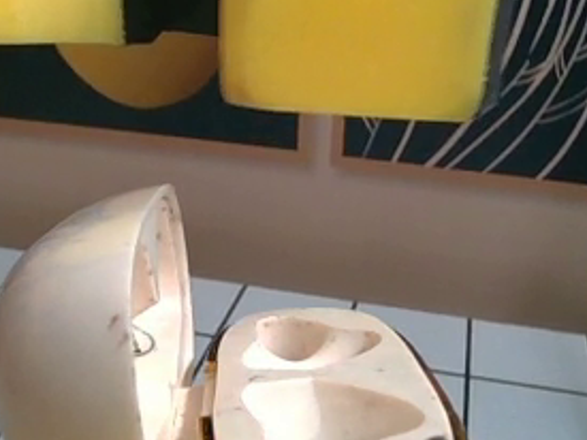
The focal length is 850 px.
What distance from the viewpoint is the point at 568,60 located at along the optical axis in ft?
2.291

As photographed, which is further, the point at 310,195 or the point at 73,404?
the point at 310,195

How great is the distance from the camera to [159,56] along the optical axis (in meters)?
0.775

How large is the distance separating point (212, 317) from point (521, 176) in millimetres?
297

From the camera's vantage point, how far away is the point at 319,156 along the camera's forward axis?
2.551 ft

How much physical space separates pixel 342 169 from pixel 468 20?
67.8cm

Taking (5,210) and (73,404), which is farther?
(5,210)

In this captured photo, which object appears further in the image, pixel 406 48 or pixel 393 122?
pixel 393 122

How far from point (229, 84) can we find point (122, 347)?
0.114 ft

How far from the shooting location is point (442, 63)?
0.101 metres

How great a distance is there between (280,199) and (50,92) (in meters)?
0.244

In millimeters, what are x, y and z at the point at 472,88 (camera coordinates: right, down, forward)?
(22, -16, 105)

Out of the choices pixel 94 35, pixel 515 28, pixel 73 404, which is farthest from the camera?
pixel 515 28

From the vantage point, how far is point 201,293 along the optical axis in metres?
0.747

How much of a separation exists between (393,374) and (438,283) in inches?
28.65

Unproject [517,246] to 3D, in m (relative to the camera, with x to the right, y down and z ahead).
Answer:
(0.204, 0.024, 0.766)

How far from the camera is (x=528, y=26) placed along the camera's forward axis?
695 millimetres

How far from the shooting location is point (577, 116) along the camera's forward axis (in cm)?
71.3

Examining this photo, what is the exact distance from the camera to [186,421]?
3.11 inches

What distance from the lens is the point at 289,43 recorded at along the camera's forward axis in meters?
0.090

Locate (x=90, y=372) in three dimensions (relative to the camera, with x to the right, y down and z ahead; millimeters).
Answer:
(-16, 12, 67)

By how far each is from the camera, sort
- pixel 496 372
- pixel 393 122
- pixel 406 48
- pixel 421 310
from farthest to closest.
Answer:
pixel 421 310, pixel 393 122, pixel 496 372, pixel 406 48

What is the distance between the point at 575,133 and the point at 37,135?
50.5 cm
